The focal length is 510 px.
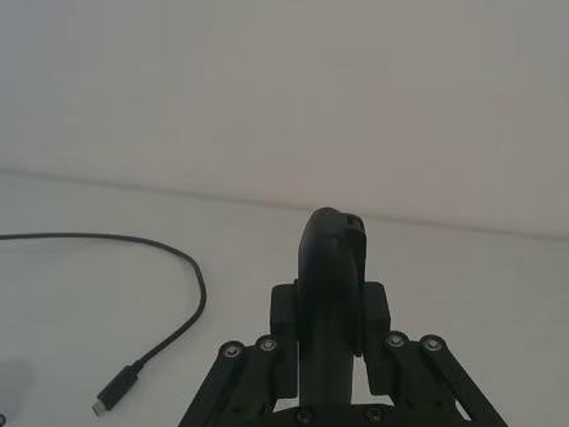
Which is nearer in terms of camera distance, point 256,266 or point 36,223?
point 256,266

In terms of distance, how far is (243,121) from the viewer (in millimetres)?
574

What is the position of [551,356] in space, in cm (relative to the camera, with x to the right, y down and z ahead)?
(18.4, 9.9, 34.0)

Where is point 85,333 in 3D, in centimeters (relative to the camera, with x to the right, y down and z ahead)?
(-13.9, 8.4, 36.3)

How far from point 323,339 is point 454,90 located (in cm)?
40.6

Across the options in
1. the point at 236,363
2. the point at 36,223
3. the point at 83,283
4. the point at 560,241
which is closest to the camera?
the point at 236,363

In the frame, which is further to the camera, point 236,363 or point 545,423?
point 545,423

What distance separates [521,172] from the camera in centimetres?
51.5

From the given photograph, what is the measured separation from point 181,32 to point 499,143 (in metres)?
0.354

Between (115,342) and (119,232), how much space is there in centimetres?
17.9

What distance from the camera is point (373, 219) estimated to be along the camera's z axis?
55.0cm

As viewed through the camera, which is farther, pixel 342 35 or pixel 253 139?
pixel 253 139

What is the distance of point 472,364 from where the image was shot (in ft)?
1.093

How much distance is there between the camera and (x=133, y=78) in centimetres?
58.5

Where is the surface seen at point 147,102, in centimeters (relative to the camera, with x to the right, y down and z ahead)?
(-15.9, -12.9, 59.6)

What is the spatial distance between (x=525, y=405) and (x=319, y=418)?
0.820 ft

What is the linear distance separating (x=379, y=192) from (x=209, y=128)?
0.209 m

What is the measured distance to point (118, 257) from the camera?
45.9 centimetres

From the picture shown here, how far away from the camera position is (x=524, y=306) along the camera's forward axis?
1.272ft

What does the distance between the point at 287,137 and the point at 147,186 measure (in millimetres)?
201

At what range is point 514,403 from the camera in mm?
307

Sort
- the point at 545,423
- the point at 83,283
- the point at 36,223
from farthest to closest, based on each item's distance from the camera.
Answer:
the point at 36,223
the point at 83,283
the point at 545,423

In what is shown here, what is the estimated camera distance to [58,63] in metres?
0.602
